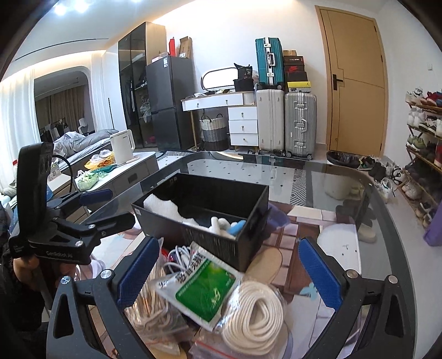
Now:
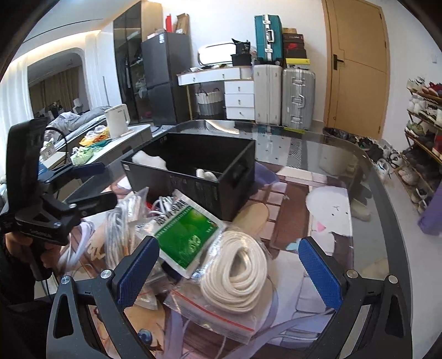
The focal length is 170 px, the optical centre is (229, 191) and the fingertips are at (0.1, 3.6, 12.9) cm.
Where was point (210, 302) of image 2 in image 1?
[231, 349]
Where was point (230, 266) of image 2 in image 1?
[249, 316]
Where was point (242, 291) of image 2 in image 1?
[261, 337]
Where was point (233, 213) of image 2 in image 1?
[248, 261]
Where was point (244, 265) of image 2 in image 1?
[262, 314]
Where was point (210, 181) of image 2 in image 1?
[229, 238]
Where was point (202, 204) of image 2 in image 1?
[219, 256]
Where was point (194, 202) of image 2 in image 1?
[212, 254]
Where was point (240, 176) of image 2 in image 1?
[256, 224]
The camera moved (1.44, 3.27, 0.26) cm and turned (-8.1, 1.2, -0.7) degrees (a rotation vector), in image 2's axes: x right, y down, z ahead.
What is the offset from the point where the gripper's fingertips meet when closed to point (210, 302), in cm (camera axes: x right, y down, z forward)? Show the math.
Match in image 1: (231, 349)
Lens distortion: too large to triangulate
Estimated depth ≈ 12.3 cm
Right of the camera ≈ -1.7 cm
Down from the camera ≈ 9.6 cm
From the fingertips = (right, down, depth) − fingertips = (-1.7, 9.6, 12.3) − (0.1, 3.6, 12.9) = (-1.8, 6.0, -0.6) cm
Between the fingers? no
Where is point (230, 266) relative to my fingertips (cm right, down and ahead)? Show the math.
Match in image 1: (249, 316)
Lens distortion: too large to triangulate
Estimated depth ≈ 13.9 cm
Right of the camera ≈ 0.1 cm
Down from the camera ≈ 6.6 cm
From the fingertips = (right, down, depth) − fingertips = (0.1, 6.6, 13.9) − (0.1, 3.6, 12.9) = (0.0, 3.0, 1.0) cm
Between the fingers? no
